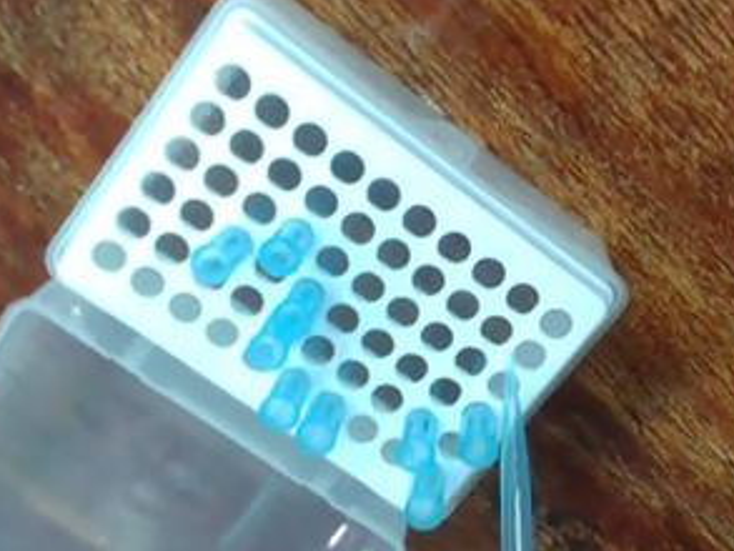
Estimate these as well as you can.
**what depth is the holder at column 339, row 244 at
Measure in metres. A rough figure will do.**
Around 0.27 metres.

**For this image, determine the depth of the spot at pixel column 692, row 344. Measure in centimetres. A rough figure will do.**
Around 33 centimetres.

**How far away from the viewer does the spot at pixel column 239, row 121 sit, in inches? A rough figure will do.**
Around 11 inches.

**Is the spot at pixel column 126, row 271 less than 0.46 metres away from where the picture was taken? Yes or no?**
Yes.

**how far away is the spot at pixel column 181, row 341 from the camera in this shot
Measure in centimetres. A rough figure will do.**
Around 29 centimetres.

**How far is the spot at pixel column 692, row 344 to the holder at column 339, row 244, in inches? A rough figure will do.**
Around 5 inches.

